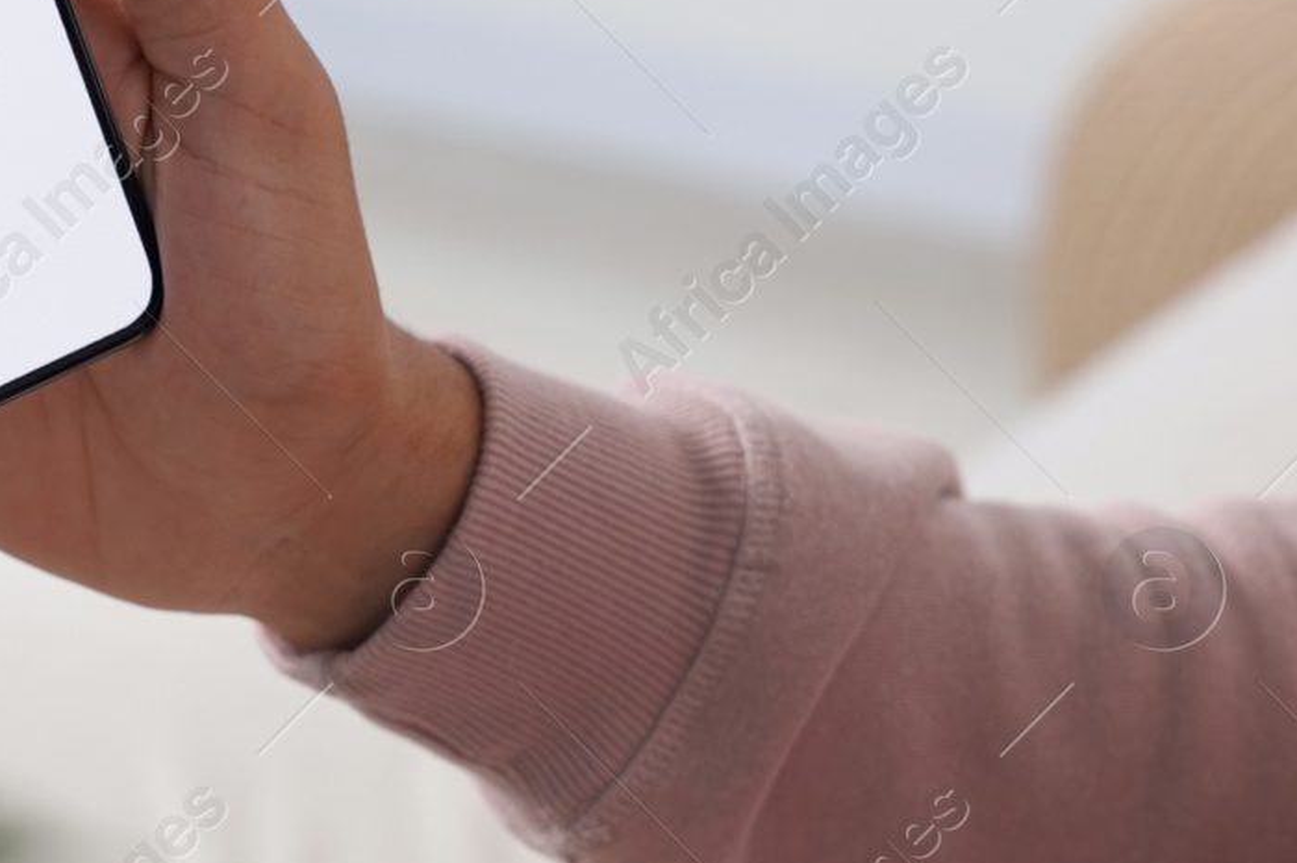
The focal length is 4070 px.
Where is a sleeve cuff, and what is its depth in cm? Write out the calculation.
Pixel: (556, 589)
Edge pixels: (451, 756), (688, 387)
Span in pixels = sqrt((688 - 451)**2 + (756 - 387)**2) = 439 px
Actual span ~ 7.2 cm
Distance = focal length * actual span / span in pixels = 4070 * 7.2 / 439 = 66.8 cm
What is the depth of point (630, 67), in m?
1.839
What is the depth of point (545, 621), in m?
0.664
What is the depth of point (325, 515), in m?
0.665
